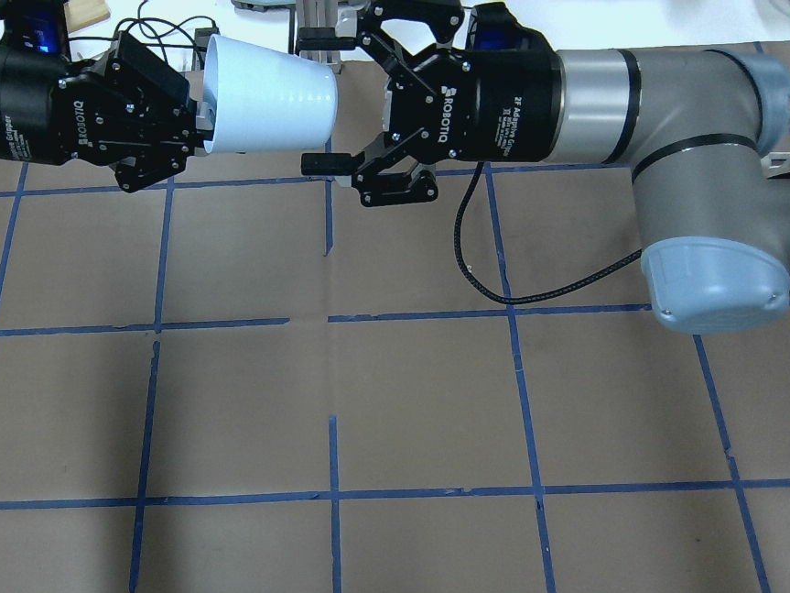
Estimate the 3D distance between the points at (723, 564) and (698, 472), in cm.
10.4
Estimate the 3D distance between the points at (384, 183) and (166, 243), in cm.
52.5
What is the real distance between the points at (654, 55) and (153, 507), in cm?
69.3
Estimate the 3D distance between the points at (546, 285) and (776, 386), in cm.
30.6
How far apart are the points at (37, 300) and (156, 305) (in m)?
0.175
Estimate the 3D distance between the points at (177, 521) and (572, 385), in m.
0.529
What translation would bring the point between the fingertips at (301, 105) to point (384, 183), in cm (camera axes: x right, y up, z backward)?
6.4, -4.3, -5.2
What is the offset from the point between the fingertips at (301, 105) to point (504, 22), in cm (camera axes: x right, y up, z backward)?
15.0, 7.0, -2.2
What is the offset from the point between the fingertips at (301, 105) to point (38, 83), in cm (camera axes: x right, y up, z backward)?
-16.8, 0.0, 4.2
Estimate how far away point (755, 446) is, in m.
0.782
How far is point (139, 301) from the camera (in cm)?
91.1
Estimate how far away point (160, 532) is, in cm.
77.5
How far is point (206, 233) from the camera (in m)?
0.951
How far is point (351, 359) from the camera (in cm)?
85.9
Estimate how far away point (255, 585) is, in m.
0.747
